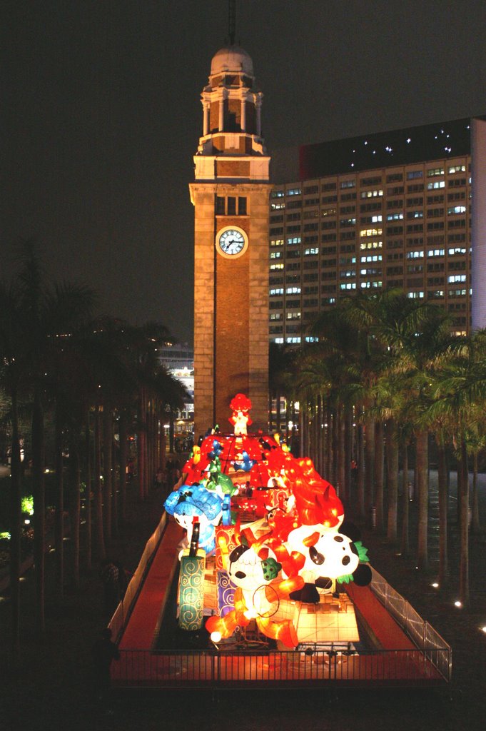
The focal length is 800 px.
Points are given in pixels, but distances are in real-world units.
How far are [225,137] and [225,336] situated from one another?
10393mm

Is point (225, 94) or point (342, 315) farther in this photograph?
point (225, 94)

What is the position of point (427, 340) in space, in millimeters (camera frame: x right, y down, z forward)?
(4471, -598, 19516)

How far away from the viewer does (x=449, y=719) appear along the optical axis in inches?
422

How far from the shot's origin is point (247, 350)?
40.3 m

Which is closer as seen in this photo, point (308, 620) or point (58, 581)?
point (308, 620)

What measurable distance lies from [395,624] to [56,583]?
701 centimetres

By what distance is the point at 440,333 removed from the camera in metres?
19.4

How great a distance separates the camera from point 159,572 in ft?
62.2

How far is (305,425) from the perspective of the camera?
59.2m

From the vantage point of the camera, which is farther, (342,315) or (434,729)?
(342,315)

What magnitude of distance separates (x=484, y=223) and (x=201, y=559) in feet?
86.5

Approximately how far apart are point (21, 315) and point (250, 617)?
631cm

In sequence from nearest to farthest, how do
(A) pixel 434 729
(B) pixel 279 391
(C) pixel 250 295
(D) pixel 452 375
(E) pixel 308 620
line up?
(A) pixel 434 729, (E) pixel 308 620, (D) pixel 452 375, (C) pixel 250 295, (B) pixel 279 391

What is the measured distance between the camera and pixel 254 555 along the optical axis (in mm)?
12633

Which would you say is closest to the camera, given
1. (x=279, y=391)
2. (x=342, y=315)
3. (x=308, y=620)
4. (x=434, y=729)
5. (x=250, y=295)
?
(x=434, y=729)

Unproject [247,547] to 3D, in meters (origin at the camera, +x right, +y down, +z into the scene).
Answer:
(0.08, 2.91, 12.89)

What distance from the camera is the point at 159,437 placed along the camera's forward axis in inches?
1971

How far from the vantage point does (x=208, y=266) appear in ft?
132

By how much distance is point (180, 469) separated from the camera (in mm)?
45562

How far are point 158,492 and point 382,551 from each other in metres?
17.5

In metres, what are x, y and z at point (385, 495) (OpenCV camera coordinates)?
(6.90, 6.29, 39.03)

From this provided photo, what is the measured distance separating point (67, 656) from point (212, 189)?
30.7 metres
